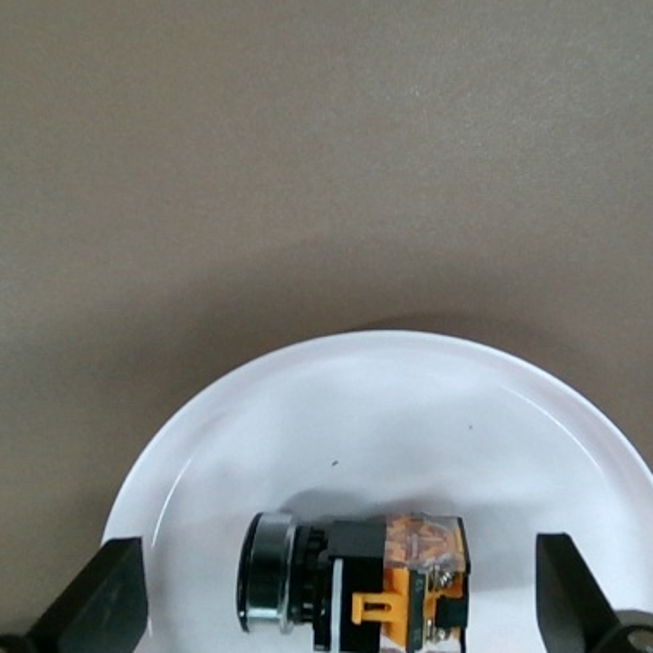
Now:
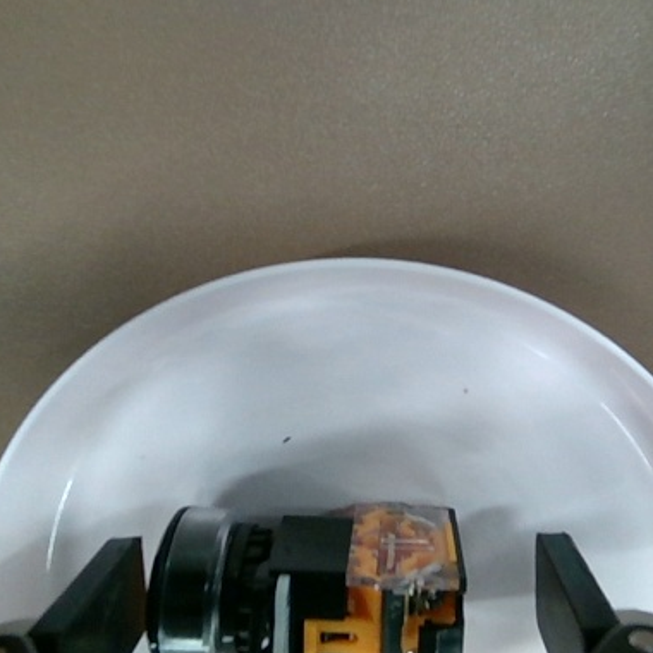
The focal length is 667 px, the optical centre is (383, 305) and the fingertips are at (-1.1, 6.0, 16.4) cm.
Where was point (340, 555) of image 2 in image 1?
[378, 547]
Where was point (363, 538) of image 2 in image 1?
[394, 536]
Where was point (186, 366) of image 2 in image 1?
[260, 408]
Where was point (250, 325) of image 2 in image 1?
[307, 377]
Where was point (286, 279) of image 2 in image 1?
[336, 344]
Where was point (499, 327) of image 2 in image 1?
[494, 379]
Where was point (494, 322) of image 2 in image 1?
[491, 376]
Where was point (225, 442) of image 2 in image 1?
[289, 465]
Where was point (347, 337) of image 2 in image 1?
[380, 386]
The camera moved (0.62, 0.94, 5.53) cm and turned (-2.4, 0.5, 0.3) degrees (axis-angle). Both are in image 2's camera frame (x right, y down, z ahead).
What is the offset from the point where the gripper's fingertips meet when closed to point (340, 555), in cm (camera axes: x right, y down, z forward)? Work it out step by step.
Match in image 1: (378, 547)
Lens distortion: small
Corrected for the turn = (378, 547) rotated by (2.4, -0.5, -0.3) degrees = (373, 516)
Disparity in y = 516 - 555 = -39 px
Pixels from centre = 516 - 305 = 211 px
Depth = (focal length * move down - pixels from centre * move ahead) / disparity = (667 * 0.94 - 211 * 5.53) / (-39) = (626.98 - 1166.83) / (-39) = -539.85 / (-39) = 13.8 cm
Right of the camera = (x - centre x) * depth / focal length = (340 - 383) * 13.8 / 667 = -0.9 cm
Down from the camera = (y - centre y) * depth / focal length = (555 - 305) * 13.8 / 667 = 5.2 cm
From the fingertips = (right, down, depth) - fingertips = (-0.9, 5.2, 13.8) - (-1.1, 6.0, 16.4) = (0.2, -0.8, -2.6) cm
Would the fingertips close on that exact spot? maybe
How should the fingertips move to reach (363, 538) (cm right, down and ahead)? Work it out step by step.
Match in image 1: (394, 536)
Lens distortion: small
Corrected for the turn = (394, 536) rotated by (2.4, -0.5, -0.3) degrees = (389, 505)
Disparity in y = 505 - 538 = -33 px
Pixels from centre = 505 - 305 = 200 px
Depth = (focal length * move down - pixels from centre * move ahead) / disparity = (667 * 0.94 - 200 * 5.53) / (-33) = (626.98 - 1106) / (-33) = -479.02 / (-33) = 14.5 cm
Right of the camera = (x - centre x) * depth / focal length = (363 - 383) * 14.5 / 667 = -0.4 cm
Down from the camera = (y - centre y) * depth / focal length = (538 - 305) * 14.5 / 667 = 5.1 cm
From the fingertips = (right, down, depth) - fingertips = (-0.4, 5.1, 14.5) - (-1.1, 6.0, 16.4) = (0.7, -0.9, -1.9) cm
Would the fingertips close on that exact spot? maybe
